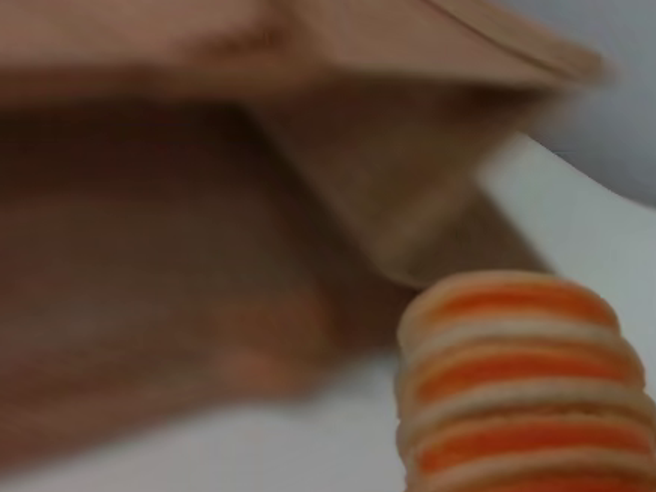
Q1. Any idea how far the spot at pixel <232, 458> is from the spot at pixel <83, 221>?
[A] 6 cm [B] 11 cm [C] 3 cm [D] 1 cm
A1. B

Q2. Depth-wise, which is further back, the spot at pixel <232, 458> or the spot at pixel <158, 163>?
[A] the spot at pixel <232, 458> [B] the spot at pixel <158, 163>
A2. B

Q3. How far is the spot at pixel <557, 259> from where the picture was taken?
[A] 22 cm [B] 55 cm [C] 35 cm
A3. C

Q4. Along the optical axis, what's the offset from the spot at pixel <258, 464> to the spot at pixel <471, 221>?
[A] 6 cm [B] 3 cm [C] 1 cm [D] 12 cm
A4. A

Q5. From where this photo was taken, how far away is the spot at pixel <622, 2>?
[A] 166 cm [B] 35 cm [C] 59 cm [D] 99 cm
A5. B

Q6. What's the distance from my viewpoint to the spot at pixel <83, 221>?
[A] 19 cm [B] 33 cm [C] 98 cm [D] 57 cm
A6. B

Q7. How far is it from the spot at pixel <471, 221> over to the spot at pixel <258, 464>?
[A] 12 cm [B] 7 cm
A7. A

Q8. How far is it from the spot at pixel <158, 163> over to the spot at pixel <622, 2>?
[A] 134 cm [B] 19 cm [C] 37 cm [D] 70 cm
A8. B

